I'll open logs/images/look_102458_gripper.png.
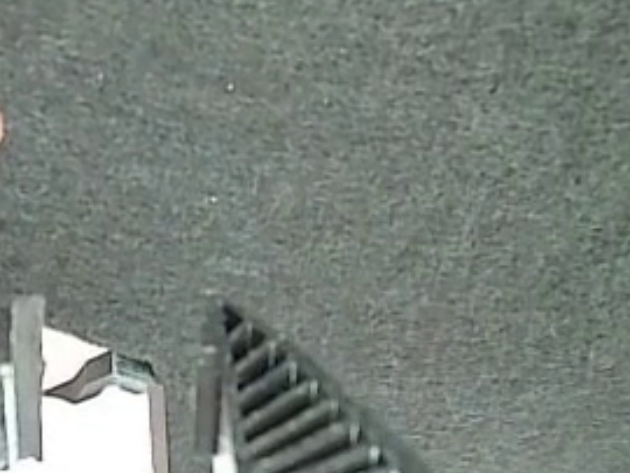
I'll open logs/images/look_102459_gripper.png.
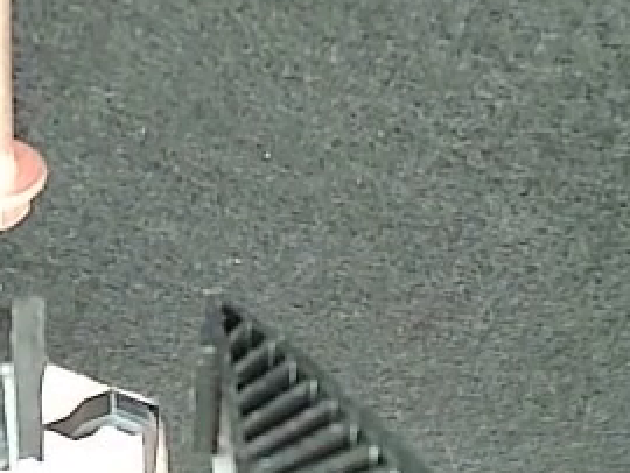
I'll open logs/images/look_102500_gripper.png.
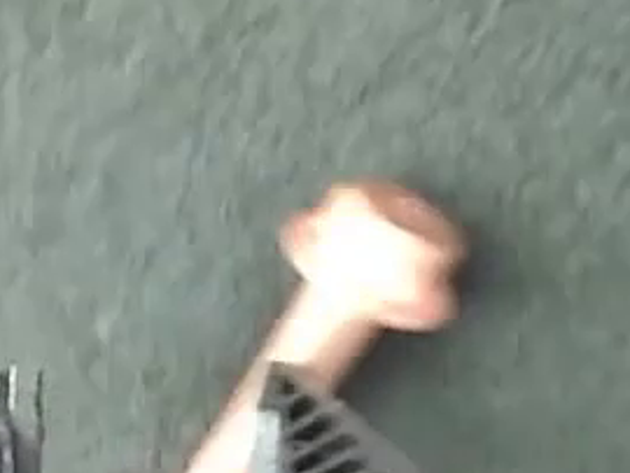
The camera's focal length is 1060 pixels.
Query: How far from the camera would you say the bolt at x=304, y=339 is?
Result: About 14.0 cm.
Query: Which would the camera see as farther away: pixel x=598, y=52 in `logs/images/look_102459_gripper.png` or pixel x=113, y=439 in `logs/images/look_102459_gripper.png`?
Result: Pixel x=113, y=439 in `logs/images/look_102459_gripper.png` lies farther out.
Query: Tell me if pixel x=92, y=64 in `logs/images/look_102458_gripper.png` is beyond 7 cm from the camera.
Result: Yes
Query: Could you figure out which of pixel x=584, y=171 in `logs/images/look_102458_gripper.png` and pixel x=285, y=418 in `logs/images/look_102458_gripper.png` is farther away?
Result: Pixel x=584, y=171 in `logs/images/look_102458_gripper.png` is more distant.
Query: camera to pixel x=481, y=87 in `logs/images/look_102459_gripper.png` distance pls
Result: Pixel x=481, y=87 in `logs/images/look_102459_gripper.png` sits about 17.8 cm away.
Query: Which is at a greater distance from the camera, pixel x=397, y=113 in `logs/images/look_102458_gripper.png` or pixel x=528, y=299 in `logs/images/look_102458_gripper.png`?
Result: My answer is pixel x=528, y=299 in `logs/images/look_102458_gripper.png`.
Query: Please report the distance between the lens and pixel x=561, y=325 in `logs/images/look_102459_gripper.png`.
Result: Pixel x=561, y=325 in `logs/images/look_102459_gripper.png` sits about 21.7 cm away.
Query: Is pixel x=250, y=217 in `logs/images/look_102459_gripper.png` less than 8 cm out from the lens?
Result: No
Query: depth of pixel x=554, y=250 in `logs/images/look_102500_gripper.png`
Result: 13.5 cm from the camera.
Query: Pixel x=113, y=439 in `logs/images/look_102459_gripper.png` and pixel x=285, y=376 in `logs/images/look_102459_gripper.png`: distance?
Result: ~12.5 cm
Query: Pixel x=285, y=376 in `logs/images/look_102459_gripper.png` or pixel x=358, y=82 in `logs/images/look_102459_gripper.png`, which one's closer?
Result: pixel x=285, y=376 in `logs/images/look_102459_gripper.png`
